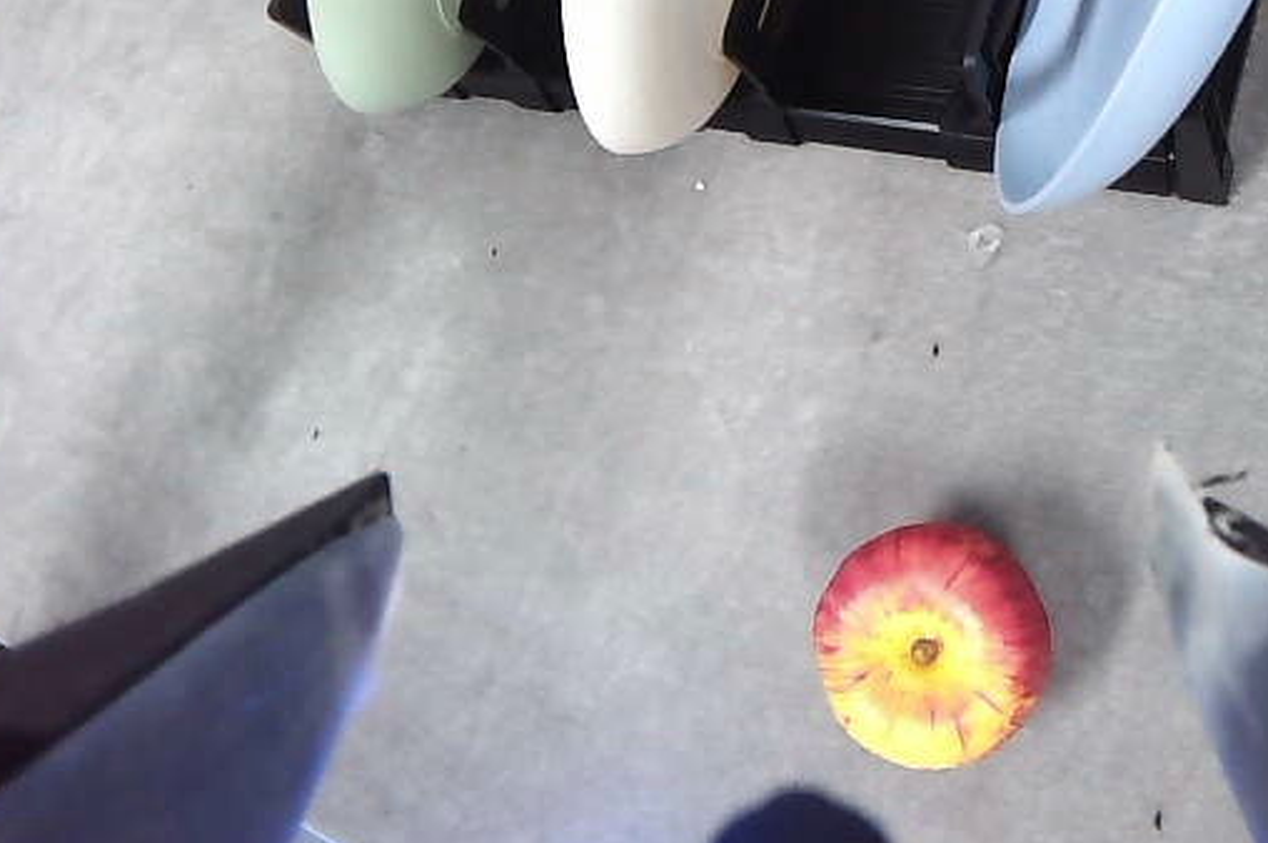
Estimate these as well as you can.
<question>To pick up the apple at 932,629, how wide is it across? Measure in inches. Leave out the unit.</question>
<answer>2.7</answer>
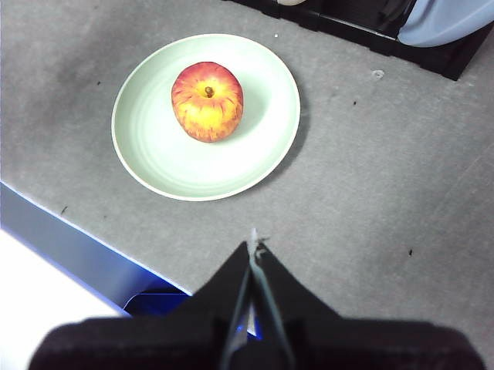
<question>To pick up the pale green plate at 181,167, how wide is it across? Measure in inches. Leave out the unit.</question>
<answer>7.8</answer>
